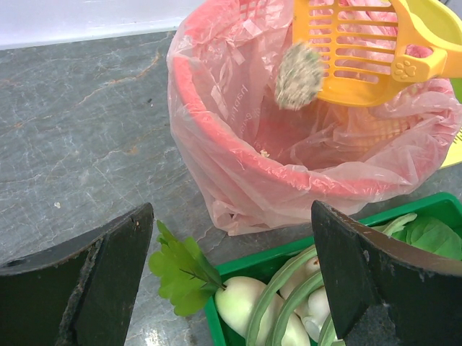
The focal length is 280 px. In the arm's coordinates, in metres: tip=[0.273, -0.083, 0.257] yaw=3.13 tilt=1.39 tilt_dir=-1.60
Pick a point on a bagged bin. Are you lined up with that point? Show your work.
Bagged bin: pixel (260, 160)
Spot straight below the gripper: (218, 272)
Error right in the picture: about 0.021 m
Error up in the picture: about 0.046 m
Picture right, in the arm's axes = (cos(yaw), sin(yaw)) = (cos(3.13), sin(3.13)) = (-1.000, 0.012)
Picture up, in the arm's axes = (-sin(yaw), cos(yaw)) = (-0.012, -1.000)
Move = error right * picture right + error up * picture up = 0.021 * (-1.000, 0.012) + 0.046 * (-0.012, -1.000) = (-0.022, -0.046) m
New position = tip + move = (0.273, -0.083) + (-0.022, -0.046) = (0.251, -0.129) m
Distance to move = sqrt((-0.022)^2 + (-0.046)^2) = 0.051 m
Lined up (within 0.02 m)? 0.051 >= 0.02, so no
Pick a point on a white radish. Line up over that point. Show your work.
White radish: pixel (236, 300)
Spot straight below the gripper: (218, 272)
Error right in the picture: about 0.018 m
Error up in the picture: about -0.028 m
Picture right, in the arm's axes = (cos(yaw), sin(yaw)) = (cos(3.13), sin(3.13)) = (-1.000, 0.012)
Picture up, in the arm's axes = (-sin(yaw), cos(yaw)) = (-0.012, -1.000)
Move = error right * picture right + error up * picture up = 0.018 * (-1.000, 0.012) + (-0.028) * (-0.012, -1.000) = (-0.018, 0.028) m
New position = tip + move = (0.273, -0.083) + (-0.018, 0.028) = (0.255, -0.055) m
Distance to move = sqrt((-0.018)^2 + 0.028^2) = 0.033 m
Lined up before moving (within 0.02 m)? 0.033 >= 0.02, so no
